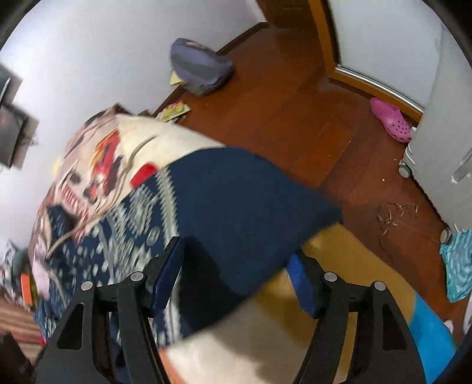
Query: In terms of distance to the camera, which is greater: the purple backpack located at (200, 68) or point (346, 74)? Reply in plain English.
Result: Of the purple backpack located at (200, 68) and point (346, 74), the camera is farther from the purple backpack located at (200, 68).
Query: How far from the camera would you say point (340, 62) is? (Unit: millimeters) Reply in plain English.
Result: The range from the camera to point (340, 62) is 535 mm.
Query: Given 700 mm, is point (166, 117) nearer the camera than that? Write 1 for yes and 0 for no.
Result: 0
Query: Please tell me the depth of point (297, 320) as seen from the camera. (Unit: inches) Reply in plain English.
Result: From the lens, point (297, 320) is about 3.2 in away.
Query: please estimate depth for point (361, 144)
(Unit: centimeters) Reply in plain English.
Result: The depth of point (361, 144) is 54.5 cm.
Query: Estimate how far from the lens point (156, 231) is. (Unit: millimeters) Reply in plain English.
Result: The camera is separated from point (156, 231) by 141 mm.
